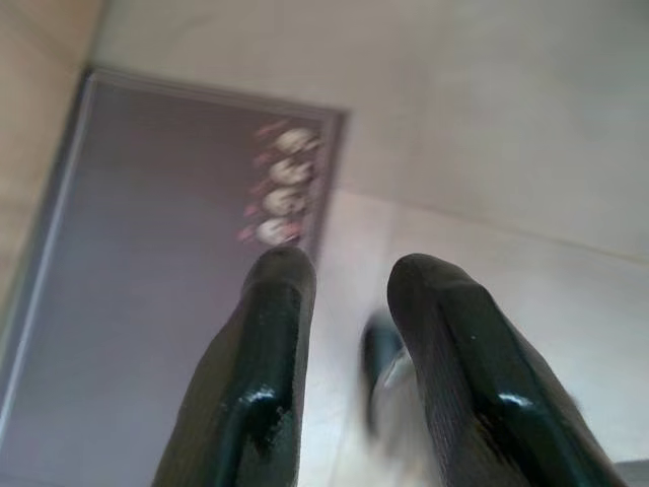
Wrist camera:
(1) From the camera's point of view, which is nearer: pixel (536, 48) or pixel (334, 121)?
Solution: pixel (334, 121)
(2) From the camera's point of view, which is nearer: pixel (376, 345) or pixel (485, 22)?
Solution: pixel (376, 345)
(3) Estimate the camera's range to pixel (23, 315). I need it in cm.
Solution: 65.9
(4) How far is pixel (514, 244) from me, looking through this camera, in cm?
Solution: 65.7
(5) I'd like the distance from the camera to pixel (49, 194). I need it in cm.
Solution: 67.2
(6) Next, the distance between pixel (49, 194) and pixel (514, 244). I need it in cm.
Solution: 76.6
